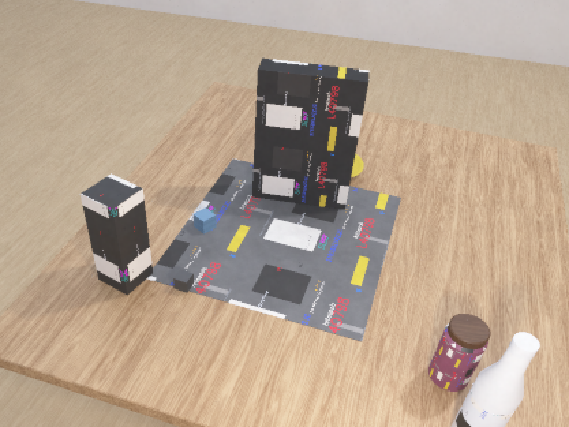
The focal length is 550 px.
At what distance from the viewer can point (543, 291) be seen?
1.073m

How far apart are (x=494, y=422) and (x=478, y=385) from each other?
0.056m

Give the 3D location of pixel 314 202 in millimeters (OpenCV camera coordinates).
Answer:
(66, -23, 1227)

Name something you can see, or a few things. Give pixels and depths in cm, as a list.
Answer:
- jar (459, 352): 81.2 cm
- bottle (493, 399): 70.2 cm
- box (306, 131): 112.4 cm

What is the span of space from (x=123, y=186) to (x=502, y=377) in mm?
634

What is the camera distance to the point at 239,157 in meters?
1.367

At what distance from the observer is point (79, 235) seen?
43.32 inches

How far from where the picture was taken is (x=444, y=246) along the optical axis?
45.55 inches

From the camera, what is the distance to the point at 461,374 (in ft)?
2.751

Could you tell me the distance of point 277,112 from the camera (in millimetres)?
1107

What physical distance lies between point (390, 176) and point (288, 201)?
27.8cm

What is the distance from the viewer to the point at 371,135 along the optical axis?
1494 mm

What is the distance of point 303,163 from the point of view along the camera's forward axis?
116.9cm

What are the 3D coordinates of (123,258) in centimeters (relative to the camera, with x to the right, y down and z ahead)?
(-27.5, 7.6, 92.9)

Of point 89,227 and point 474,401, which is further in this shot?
point 89,227

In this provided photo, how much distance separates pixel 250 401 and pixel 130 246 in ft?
1.091
